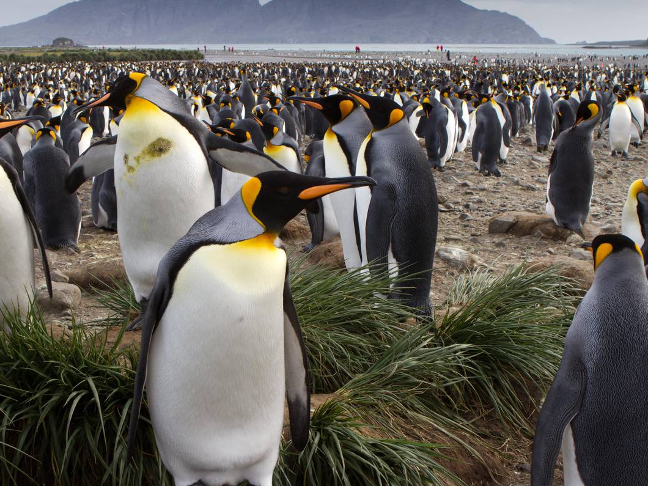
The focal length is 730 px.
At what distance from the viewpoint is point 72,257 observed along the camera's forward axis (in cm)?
699

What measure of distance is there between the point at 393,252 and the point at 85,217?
4965mm

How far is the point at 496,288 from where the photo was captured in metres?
4.22

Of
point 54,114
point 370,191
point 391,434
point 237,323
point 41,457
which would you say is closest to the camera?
point 237,323

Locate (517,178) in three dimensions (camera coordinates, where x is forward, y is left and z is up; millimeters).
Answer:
(11335, -2974, 986)

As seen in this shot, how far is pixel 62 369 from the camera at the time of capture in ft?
8.76

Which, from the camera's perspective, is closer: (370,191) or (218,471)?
(218,471)

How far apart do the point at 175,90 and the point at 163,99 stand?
1918 cm

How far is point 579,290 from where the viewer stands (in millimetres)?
4775

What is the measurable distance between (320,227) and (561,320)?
3083 millimetres

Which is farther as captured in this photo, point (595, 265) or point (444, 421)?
point (444, 421)

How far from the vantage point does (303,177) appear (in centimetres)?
220

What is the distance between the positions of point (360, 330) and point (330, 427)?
108 centimetres

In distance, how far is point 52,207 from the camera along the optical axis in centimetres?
699

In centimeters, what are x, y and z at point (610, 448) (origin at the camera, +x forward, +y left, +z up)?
(239, -93, -67)

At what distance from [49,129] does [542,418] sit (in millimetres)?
6306

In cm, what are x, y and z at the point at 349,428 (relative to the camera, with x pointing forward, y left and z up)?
(286, -10, -73)

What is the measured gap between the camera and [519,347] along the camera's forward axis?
12.4ft

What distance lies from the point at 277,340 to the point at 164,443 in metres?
0.51

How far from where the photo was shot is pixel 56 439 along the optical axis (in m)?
2.55

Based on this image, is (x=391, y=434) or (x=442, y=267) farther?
(x=442, y=267)

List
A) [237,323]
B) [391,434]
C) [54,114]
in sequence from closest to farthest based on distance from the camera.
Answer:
[237,323] < [391,434] < [54,114]

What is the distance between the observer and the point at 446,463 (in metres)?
3.28
